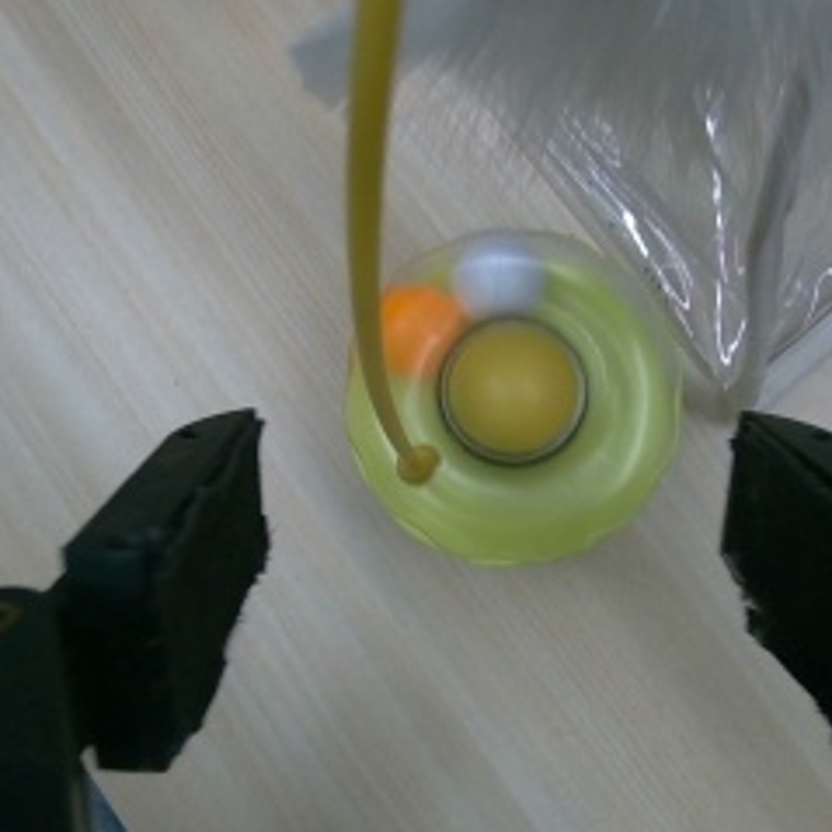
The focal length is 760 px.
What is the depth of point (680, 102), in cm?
24.3
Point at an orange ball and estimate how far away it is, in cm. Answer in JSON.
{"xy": [416, 318], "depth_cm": 18.9}
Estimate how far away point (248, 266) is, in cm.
24.8
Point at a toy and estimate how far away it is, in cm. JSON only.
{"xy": [513, 398], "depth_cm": 18.0}
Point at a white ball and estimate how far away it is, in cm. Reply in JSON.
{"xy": [496, 273], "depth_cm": 18.9}
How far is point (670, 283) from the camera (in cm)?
23.9
